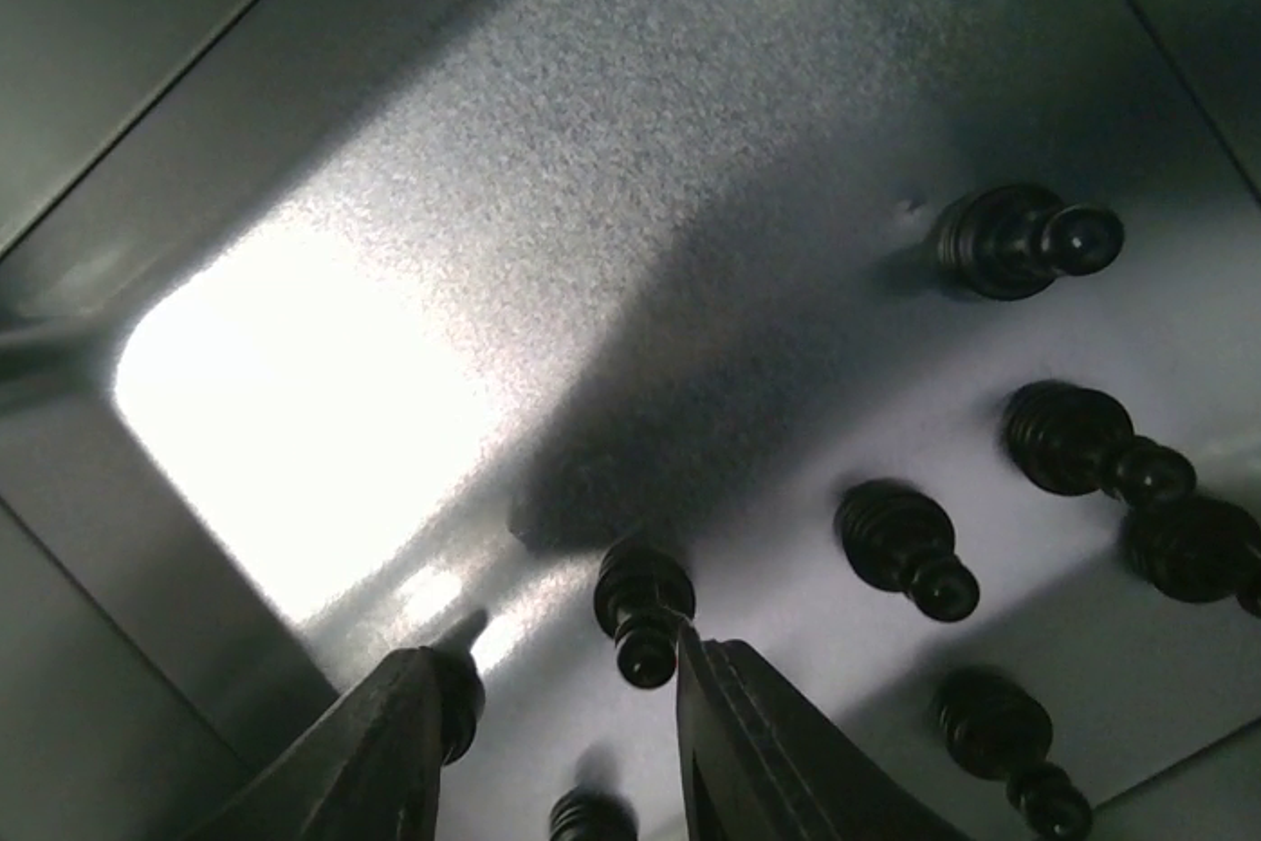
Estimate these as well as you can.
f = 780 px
Question: will need to grip the black pawn seen at (892, 520), how wide is it
In cm, please.
Answer: About 1.5 cm.

